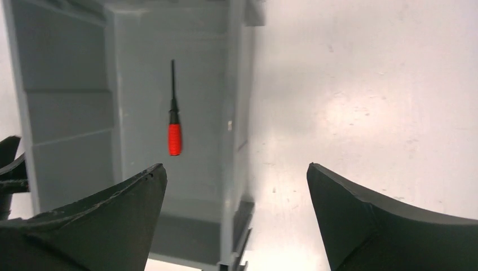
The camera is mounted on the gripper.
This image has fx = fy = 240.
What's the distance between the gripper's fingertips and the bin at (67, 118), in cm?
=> Approximately 34 cm
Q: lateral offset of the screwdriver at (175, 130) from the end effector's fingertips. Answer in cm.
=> Left 11 cm
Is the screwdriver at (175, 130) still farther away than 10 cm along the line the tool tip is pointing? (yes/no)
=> Yes
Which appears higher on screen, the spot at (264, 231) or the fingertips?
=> The fingertips
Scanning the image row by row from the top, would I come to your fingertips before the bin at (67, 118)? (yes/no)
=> No
